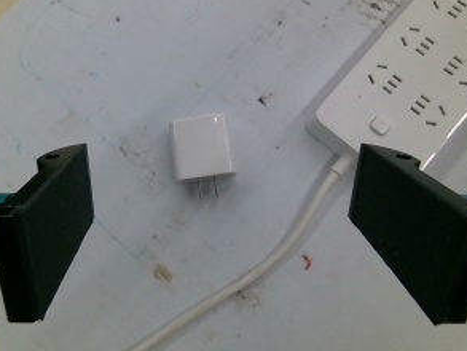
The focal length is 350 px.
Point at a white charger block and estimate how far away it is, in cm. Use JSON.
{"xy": [201, 142], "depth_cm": 26.7}
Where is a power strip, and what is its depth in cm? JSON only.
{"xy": [413, 96], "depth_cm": 25.9}
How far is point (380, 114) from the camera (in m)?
0.258
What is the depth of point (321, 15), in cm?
30.9
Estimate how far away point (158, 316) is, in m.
0.268
